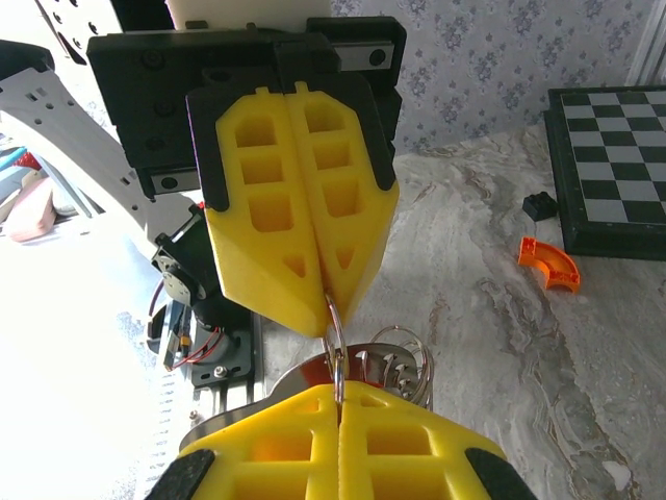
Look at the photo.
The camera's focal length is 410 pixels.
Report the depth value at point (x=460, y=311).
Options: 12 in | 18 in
18 in
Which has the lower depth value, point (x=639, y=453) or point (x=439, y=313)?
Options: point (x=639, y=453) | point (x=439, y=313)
point (x=639, y=453)
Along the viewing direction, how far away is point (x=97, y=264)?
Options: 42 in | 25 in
25 in
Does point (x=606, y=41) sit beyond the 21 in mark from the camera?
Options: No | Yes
Yes
